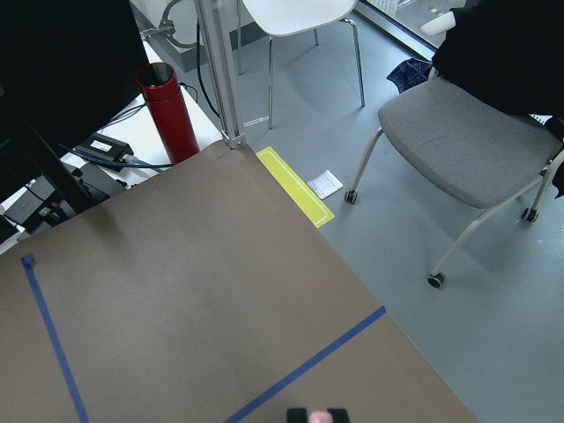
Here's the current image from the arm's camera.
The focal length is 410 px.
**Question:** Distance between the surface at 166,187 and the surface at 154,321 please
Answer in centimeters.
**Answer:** Just about 23.0 centimeters.

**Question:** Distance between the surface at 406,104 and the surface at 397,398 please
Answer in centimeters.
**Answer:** Just about 105.9 centimeters.

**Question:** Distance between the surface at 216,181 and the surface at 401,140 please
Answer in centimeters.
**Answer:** Just about 76.7 centimeters.

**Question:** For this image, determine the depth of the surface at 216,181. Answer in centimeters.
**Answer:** The camera is 69.5 centimeters from the surface at 216,181.

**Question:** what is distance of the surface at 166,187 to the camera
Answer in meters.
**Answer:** About 0.692 meters.

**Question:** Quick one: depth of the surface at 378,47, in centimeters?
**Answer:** Roughly 222.3 centimeters from the viewpoint.

